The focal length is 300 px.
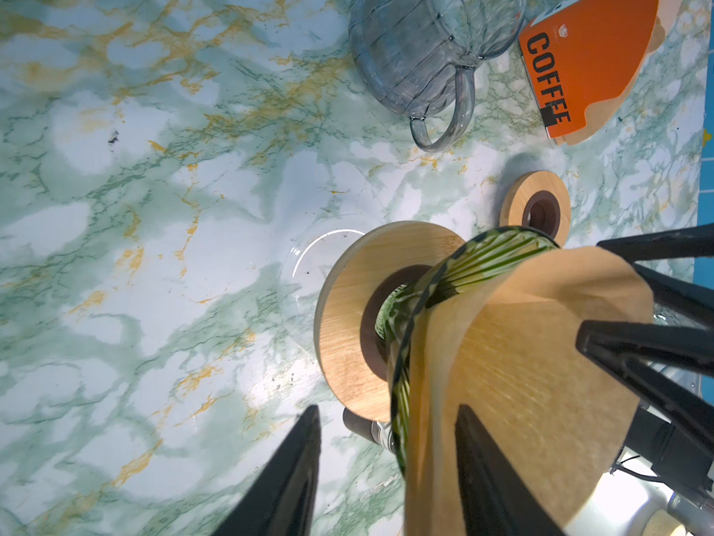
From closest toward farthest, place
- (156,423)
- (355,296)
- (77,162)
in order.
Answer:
(355,296)
(77,162)
(156,423)

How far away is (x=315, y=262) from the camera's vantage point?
25.8cm

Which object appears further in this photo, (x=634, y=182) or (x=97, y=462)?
(x=634, y=182)

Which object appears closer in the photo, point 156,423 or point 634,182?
point 156,423

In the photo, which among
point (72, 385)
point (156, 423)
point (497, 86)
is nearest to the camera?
point (72, 385)

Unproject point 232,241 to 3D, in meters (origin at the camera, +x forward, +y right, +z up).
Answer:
(0.233, -0.091, 0.020)

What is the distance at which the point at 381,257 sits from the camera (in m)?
0.142

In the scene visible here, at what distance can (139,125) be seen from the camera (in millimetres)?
202

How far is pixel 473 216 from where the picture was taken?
0.305 meters

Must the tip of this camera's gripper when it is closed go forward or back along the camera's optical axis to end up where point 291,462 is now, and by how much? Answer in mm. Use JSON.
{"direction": "back", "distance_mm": 23}

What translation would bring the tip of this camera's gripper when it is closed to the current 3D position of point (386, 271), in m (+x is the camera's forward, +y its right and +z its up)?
(0.048, 0.006, 0.044)

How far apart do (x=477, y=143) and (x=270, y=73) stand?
0.658ft

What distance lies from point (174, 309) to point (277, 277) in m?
0.072

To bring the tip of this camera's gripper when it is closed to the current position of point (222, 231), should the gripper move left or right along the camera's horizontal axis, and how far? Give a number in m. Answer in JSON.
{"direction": "left", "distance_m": 0.106}

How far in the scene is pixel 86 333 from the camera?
0.217 meters

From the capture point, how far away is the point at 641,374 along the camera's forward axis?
9.6 cm

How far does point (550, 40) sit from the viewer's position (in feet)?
0.843

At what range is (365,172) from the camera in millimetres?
257

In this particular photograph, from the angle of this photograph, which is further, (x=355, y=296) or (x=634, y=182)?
(x=634, y=182)

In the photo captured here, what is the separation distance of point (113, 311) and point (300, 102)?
18.8cm

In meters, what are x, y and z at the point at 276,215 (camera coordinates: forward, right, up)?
(0.239, -0.061, 0.040)

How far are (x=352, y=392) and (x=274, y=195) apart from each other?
15.2 cm

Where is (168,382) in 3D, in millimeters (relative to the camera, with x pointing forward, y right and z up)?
(239, -135, -77)

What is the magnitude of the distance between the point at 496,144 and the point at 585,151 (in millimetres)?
153

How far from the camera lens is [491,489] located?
0.212ft

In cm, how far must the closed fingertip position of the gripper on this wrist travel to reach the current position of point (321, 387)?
19.8

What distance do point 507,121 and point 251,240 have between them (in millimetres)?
276
